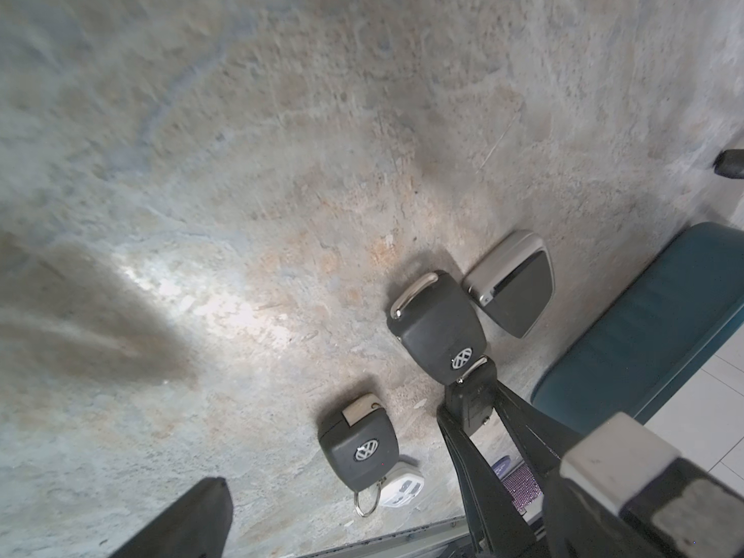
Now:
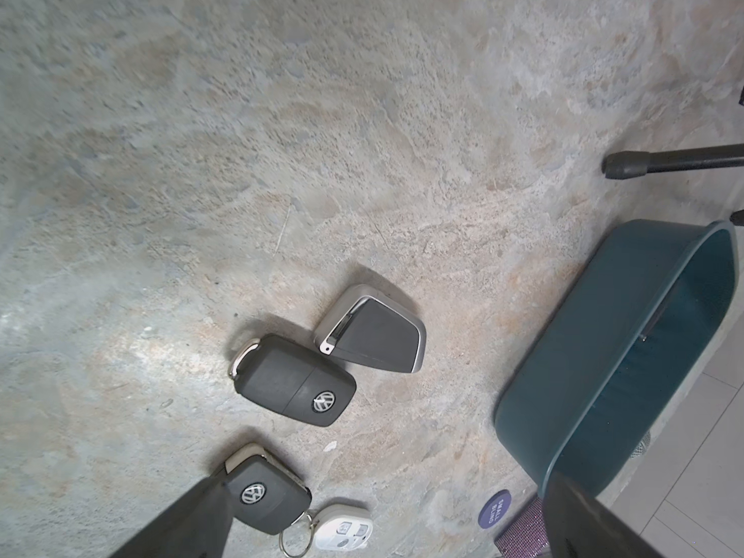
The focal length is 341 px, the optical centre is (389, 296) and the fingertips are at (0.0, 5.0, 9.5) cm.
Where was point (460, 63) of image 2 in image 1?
out of view
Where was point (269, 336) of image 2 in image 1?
[442, 274]
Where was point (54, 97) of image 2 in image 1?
out of view
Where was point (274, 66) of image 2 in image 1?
out of view
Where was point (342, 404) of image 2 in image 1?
[470, 363]
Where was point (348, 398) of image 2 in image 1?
[476, 358]
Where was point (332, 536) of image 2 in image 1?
[394, 494]
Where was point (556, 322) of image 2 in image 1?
[620, 308]
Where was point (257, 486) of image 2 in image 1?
[372, 443]
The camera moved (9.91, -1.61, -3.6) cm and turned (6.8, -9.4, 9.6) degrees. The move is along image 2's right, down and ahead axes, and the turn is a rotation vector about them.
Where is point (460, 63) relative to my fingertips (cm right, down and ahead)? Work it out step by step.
In image 1: out of view, so can't triangulate
Depth ≈ 16.9 cm
Right of the camera ≈ 3.6 cm
Down from the camera ≈ -10.9 cm
Offset = (right, down, depth) − fingertips = (3.6, -10.9, 16.9) − (0.0, 5.0, 9.5) = (3.6, -15.9, 7.4) cm
Would the fingertips close on that exact spot? no
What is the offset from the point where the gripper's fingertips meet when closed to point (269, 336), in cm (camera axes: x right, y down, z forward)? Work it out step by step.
In image 1: (442, 274)
Lens distortion: small
Corrected for the turn = (442, 274) rotated by (-6.8, 9.4, -9.6) degrees = (500, 301)
Shift in x = 500 − 269 = 231 px
Pixels from centre = 500 − 389 = 111 px
Depth = (focal length × move right − pixels from centre × move ahead) / shift = (341 × 9.91 − 111 × (-3.6)) / 231 = (3379.31 − (-399.6)) / 231 = 3778.91 / 231 = 16.4 cm
Right of the camera = (x − centre x) × depth / focal length = (269 − 389) × 16.4 / 341 = -5.8 cm
Down from the camera = (y − centre y) × depth / focal length = (336 − 296) × 16.4 / 341 = 1.9 cm
Offset = (right, down, depth) − fingertips = (-5.8, 1.9, 16.4) − (0.0, 5.0, 9.5) = (-5.8, -3.1, 6.9) cm
Would the fingertips close on that exact spot? no
